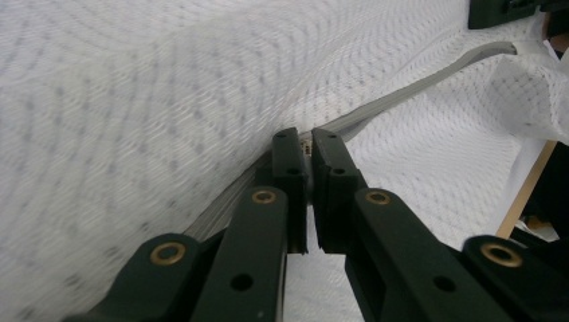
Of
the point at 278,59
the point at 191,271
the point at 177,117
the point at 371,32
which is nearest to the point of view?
the point at 191,271

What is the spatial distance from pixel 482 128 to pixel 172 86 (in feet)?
0.663

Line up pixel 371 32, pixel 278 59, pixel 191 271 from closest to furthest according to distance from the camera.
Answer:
pixel 191 271
pixel 278 59
pixel 371 32

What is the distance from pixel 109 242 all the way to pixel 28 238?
0.019m

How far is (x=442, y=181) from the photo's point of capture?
0.167 m

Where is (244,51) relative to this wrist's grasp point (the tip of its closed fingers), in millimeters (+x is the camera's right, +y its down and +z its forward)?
(-27, -48, 12)

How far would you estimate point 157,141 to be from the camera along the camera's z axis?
100 millimetres

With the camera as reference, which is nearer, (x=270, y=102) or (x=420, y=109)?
(x=270, y=102)

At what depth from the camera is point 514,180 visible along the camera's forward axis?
8.53 inches

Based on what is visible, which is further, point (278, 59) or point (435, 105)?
point (435, 105)

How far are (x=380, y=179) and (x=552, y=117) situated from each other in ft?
0.441

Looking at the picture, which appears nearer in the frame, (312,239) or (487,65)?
(312,239)

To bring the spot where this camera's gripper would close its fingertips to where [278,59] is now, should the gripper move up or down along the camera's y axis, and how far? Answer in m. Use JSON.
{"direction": "up", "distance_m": 0.048}

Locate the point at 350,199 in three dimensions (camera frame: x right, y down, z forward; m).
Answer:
(0.019, 0.011, 0.084)

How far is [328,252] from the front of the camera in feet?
0.295

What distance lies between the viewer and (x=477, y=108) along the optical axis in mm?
198

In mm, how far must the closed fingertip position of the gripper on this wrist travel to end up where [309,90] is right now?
44

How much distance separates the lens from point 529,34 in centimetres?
24.0

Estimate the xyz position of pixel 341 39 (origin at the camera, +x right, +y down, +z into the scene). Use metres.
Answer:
(0.031, -0.067, 0.159)

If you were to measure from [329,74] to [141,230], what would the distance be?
113mm

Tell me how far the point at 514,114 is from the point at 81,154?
249mm

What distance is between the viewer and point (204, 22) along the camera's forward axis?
120 millimetres

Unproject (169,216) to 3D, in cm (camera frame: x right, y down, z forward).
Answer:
(-3.5, 1.7, 8.9)

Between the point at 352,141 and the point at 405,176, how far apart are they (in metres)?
0.037

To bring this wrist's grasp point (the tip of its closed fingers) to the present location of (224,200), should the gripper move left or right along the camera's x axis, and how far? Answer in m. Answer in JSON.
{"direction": "left", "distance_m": 0.031}

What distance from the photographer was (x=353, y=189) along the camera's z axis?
0.272ft

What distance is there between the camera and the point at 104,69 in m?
0.097
